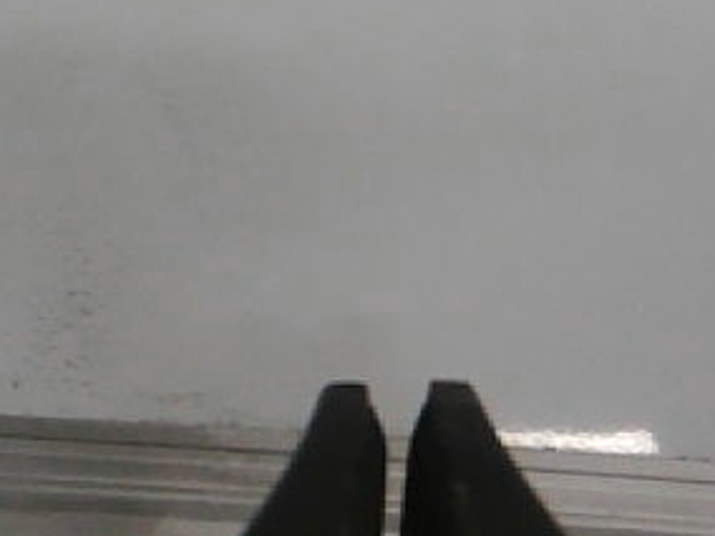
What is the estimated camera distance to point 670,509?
164 mm

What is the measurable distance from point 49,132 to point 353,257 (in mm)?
44

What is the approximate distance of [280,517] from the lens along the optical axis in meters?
0.090

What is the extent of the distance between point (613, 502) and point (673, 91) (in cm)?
5.4

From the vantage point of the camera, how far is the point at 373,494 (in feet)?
0.310

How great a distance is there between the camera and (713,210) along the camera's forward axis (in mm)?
165

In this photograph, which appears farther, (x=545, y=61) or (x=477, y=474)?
(x=545, y=61)

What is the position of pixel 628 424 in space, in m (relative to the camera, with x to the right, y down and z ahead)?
(0.035, 0.020, 0.165)

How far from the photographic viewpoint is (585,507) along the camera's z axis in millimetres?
163

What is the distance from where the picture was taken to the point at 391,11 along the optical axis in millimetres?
166

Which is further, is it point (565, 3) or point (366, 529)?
point (565, 3)

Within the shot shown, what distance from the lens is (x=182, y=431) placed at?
16.6 centimetres

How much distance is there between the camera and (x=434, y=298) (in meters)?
0.165

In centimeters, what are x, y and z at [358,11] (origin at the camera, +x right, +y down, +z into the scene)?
(0.0, -3.5, 16.7)

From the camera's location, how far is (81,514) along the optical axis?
0.158 metres

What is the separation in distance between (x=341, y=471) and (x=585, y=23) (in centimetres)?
9.1

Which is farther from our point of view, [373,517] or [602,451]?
[602,451]

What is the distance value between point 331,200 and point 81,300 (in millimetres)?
35

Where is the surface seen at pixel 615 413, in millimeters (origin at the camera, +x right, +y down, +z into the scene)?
(34, 19, 165)

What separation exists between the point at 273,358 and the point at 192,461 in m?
0.016

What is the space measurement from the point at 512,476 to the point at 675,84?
86mm
